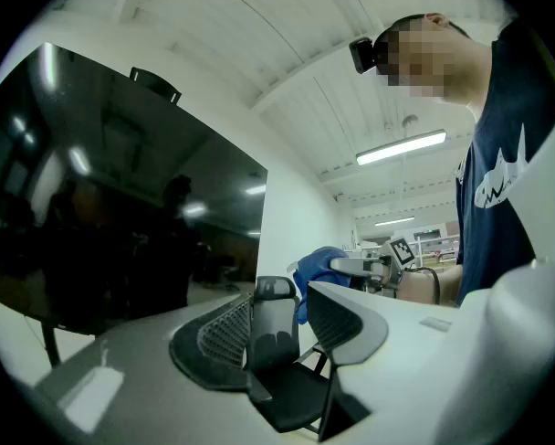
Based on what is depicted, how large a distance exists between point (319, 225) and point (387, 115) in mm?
1790

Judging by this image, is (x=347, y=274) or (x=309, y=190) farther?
(x=309, y=190)

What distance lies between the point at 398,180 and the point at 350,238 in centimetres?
163.5

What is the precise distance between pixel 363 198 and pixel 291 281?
3175 millimetres

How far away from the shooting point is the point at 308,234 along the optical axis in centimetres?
178.4

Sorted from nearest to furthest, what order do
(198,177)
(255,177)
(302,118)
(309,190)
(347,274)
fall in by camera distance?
(347,274), (198,177), (255,177), (302,118), (309,190)

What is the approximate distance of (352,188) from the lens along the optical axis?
2.82m

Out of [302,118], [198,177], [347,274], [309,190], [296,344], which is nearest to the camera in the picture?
[347,274]

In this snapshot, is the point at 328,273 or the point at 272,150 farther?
the point at 272,150

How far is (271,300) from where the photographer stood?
3.049 ft

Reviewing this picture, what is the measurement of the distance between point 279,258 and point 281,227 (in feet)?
1.02

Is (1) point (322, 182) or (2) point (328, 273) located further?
(1) point (322, 182)

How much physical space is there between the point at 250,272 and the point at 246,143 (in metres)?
1.16

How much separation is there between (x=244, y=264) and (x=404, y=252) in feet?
1.63

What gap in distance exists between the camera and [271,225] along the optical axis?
1280mm

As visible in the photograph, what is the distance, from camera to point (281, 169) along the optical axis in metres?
1.54

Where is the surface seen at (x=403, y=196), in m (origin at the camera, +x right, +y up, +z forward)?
(3.056, 0.608, 2.609)

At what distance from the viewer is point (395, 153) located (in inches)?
48.95

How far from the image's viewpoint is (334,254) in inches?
10.45

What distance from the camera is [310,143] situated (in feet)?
5.99

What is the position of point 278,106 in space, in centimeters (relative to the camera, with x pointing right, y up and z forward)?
(1.6, 134.5, 131.2)

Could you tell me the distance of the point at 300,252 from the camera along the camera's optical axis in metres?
1.59

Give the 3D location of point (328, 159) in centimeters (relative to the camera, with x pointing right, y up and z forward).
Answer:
(84.3, 104.9, 209.5)
